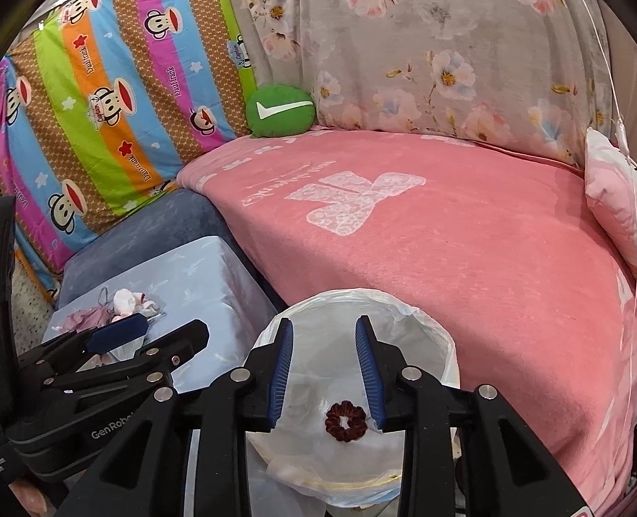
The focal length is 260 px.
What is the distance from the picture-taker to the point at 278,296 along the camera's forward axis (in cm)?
65.9

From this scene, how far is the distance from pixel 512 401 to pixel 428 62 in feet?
2.961

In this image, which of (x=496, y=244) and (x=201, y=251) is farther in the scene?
(x=201, y=251)

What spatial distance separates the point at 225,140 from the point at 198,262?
896 mm

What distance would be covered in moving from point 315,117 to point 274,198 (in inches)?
32.98

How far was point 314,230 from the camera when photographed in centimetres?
43.1

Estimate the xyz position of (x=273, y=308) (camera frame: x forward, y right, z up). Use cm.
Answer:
(63.8, -11.5, -12.6)

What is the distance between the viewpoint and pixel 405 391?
73 mm

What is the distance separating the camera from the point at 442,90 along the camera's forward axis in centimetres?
63.5

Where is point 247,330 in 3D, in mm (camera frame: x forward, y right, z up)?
(389, -114, -114)

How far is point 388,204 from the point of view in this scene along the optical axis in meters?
0.457

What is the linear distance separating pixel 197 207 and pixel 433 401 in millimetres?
907

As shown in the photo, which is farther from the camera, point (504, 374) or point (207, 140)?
point (207, 140)

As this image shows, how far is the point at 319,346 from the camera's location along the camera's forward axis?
386 mm

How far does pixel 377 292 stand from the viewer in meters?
0.327

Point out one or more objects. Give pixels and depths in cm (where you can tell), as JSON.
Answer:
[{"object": "green cushion", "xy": [280, 110], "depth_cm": 109.4}, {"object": "striped cover", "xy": [114, 89]}]

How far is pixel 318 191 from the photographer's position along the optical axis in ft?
1.796

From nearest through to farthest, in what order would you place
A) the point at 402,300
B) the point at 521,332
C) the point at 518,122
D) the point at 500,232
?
the point at 521,332
the point at 402,300
the point at 500,232
the point at 518,122
